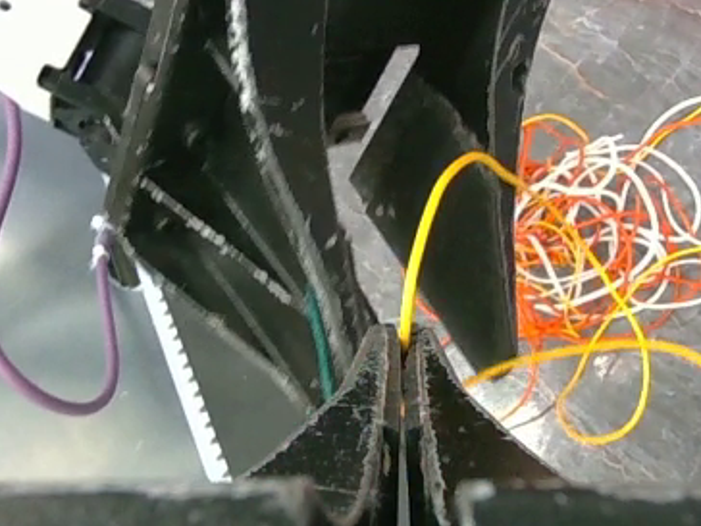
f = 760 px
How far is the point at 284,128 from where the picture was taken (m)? 0.147 meters
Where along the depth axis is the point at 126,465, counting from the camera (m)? 0.471 meters
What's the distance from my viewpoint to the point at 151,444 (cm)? 47.0 centimeters
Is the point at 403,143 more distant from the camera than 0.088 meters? Yes
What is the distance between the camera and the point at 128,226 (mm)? 185 millimeters
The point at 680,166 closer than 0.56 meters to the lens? Yes
